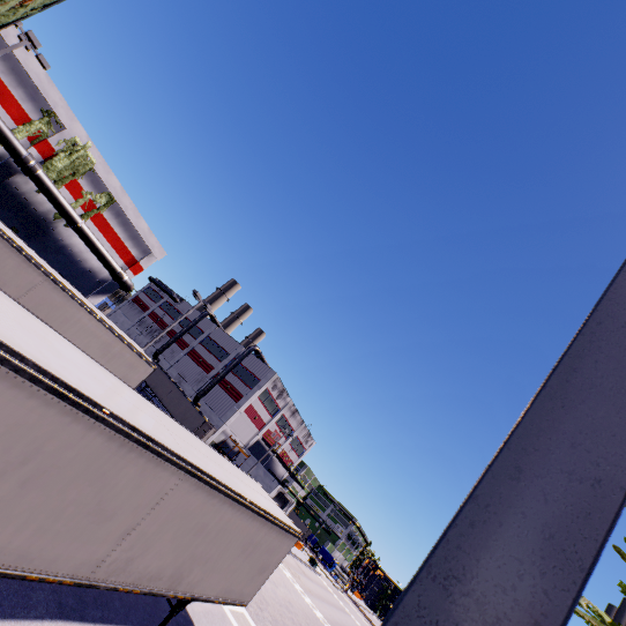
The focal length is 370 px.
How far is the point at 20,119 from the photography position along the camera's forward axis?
73.7 feet

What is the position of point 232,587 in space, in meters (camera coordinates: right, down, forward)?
(-2.47, 8.27, 11.14)

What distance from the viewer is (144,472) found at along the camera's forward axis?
6.77 m

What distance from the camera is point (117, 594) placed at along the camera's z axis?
9507 millimetres

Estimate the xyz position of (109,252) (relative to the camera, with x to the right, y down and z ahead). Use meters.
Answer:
(-17.07, -5.04, 29.67)

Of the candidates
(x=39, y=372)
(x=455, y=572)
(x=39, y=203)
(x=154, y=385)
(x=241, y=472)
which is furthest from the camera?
(x=154, y=385)

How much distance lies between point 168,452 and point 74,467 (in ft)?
5.54

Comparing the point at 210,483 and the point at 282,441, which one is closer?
the point at 210,483

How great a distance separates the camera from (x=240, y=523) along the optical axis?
32.7 ft

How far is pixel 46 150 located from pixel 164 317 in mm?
47595

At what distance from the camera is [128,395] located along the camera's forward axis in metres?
7.94

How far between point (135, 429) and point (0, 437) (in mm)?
1930

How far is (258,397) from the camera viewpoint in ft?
176

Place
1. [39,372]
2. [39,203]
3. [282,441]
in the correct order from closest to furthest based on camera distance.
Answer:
[39,372] → [39,203] → [282,441]

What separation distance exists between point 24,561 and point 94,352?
13.4 m

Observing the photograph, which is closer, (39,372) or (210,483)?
(39,372)

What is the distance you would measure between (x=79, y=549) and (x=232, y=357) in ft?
171

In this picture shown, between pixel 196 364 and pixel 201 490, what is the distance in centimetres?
5352

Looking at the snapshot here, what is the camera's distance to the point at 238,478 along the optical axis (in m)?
11.4

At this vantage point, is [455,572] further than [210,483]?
No

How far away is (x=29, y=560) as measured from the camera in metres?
5.76

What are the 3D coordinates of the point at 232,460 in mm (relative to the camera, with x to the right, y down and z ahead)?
(-12185, 21886, 54647)

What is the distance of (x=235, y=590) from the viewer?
11.3 m
